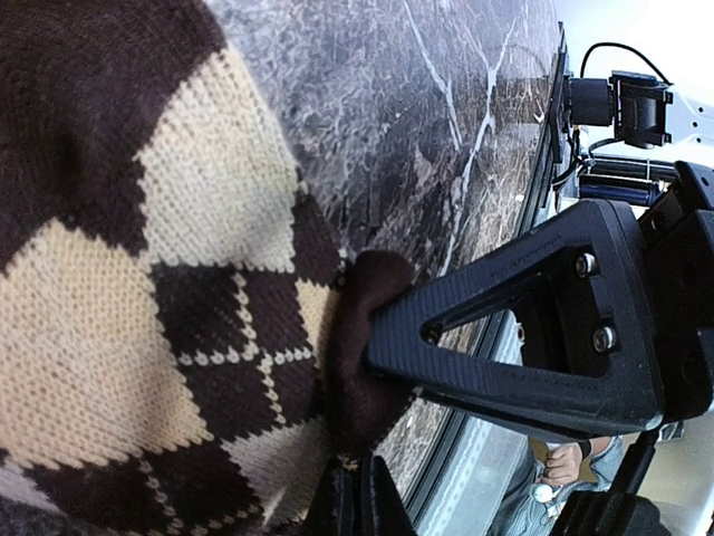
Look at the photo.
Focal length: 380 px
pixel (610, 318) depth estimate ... 8.3 cm
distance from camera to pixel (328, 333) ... 9.3 cm
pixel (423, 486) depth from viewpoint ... 19.5 cm
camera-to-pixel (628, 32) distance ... 42.7 cm
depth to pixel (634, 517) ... 6.8 cm
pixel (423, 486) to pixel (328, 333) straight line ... 15.7 cm
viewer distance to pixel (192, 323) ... 6.3 cm
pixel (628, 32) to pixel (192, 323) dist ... 72.9 cm
